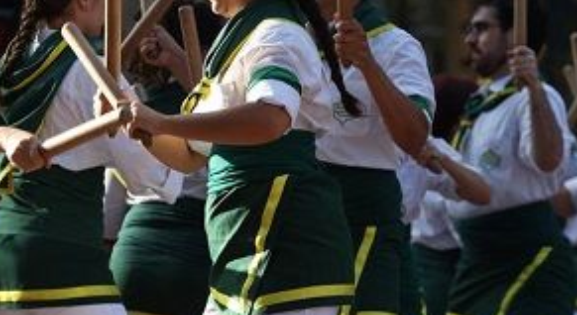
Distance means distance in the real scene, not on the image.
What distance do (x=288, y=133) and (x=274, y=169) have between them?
116mm

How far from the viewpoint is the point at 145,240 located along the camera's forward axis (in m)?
10.4

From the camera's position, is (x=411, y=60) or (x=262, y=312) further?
(x=411, y=60)

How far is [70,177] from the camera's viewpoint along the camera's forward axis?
9.26m

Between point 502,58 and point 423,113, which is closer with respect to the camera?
point 423,113

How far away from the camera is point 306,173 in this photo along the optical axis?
8704mm

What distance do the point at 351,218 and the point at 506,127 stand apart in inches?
70.6

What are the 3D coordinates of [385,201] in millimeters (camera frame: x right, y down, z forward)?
(314, 141, 10224)

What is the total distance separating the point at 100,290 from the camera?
9224 mm

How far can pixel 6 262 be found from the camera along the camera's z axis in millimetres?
9251

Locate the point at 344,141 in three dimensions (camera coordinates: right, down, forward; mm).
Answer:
(180, -51, 10260)

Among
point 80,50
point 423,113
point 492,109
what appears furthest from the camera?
point 492,109

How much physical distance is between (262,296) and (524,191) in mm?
3357

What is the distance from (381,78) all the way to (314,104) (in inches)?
37.1

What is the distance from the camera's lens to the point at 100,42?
37.9ft

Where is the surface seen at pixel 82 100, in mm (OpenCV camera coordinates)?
(-596, -166, 9165)

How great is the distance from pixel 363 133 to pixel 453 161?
23.4 inches

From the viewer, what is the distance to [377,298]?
1002 centimetres

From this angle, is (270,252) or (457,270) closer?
(270,252)

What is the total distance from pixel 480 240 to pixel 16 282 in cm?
310

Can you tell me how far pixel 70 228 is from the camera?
9244 mm

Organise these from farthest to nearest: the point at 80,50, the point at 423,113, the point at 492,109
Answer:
the point at 492,109, the point at 423,113, the point at 80,50

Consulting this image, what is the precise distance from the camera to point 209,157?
8878 millimetres
